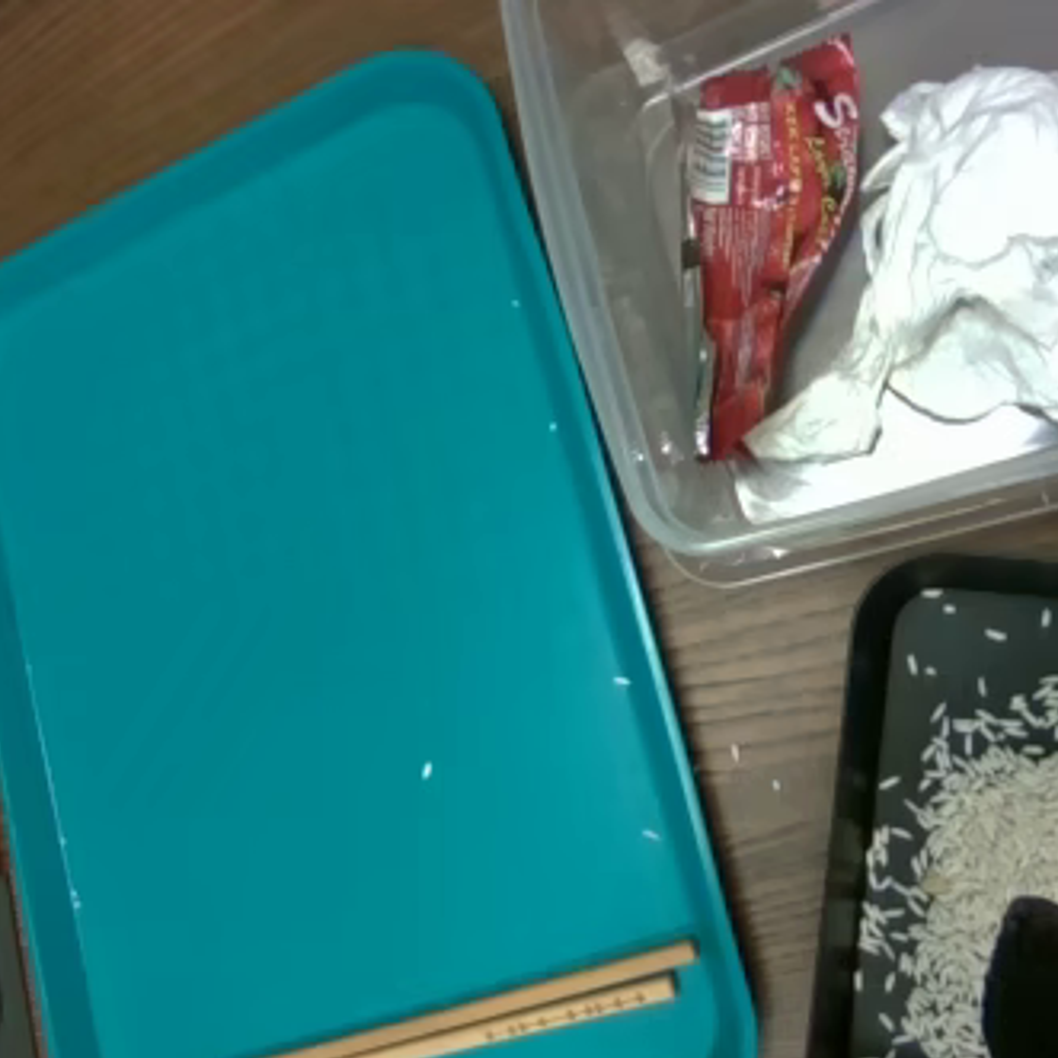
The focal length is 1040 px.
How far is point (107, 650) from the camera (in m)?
0.457
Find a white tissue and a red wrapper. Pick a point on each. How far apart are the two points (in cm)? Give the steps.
White tissue: at (1024, 314), depth ≈ 29.4 cm
Red wrapper: at (775, 116), depth ≈ 33.1 cm
Offset across the image ≈ 9.5 cm
Depth offset = 33.1 − 29.4 = 3.7 cm
Total distance = √(offset across the image² + depth offset²) = √(9.5² + 3.7²) = 10.2 cm
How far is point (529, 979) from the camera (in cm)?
37.4
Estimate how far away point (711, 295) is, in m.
0.329
